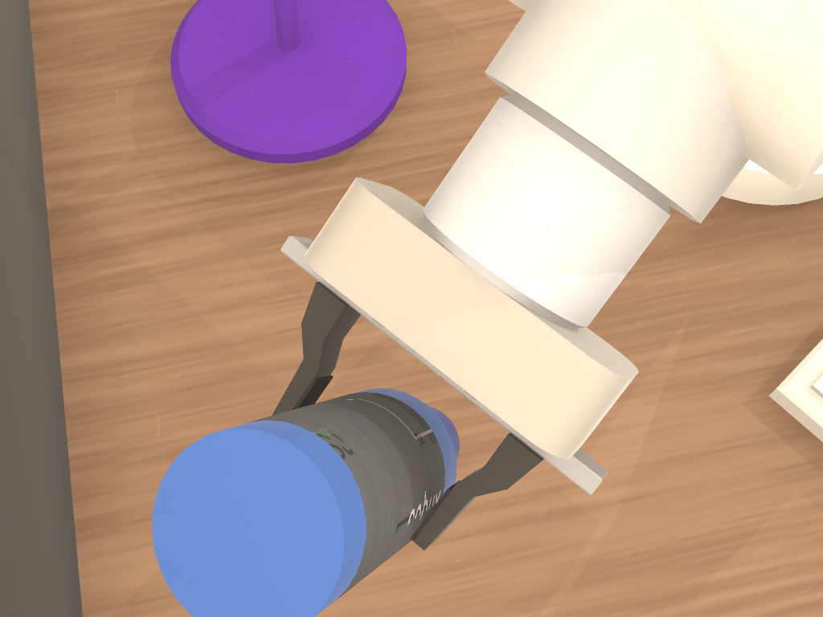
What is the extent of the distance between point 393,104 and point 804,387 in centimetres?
23.0

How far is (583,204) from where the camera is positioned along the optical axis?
0.858 ft

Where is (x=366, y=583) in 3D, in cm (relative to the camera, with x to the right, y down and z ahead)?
(-1.8, 11.2, 40.6)

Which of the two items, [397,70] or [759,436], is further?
[397,70]

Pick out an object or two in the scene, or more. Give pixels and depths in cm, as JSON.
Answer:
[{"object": "bottle", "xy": [300, 503], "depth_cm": 23.8}]

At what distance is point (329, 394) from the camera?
0.438 m

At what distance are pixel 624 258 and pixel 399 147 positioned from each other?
9.18 inches

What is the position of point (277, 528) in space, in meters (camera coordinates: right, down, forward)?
(-0.032, 0.053, 0.240)

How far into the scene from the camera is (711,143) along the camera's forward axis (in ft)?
0.839

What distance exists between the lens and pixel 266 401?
437 millimetres

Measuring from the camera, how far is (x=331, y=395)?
0.438 meters

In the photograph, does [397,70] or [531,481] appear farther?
[397,70]

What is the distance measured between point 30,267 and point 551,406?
261mm

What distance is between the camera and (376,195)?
11.13 inches

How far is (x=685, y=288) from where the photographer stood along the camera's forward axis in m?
0.459

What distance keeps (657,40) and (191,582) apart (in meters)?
0.176

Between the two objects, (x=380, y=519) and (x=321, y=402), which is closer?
(x=380, y=519)

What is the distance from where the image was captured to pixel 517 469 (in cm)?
28.6
